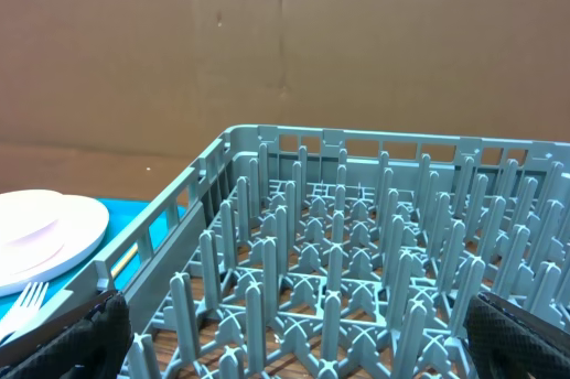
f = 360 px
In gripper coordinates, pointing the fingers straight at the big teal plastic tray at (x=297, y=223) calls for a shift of 0.3 centimeters left and 16.0 centimeters down.
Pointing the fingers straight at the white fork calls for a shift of 24.7 centimeters left and 16.7 centimeters down.
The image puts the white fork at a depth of 31.6 centimeters.
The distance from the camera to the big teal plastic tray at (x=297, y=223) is 43.9 centimeters.
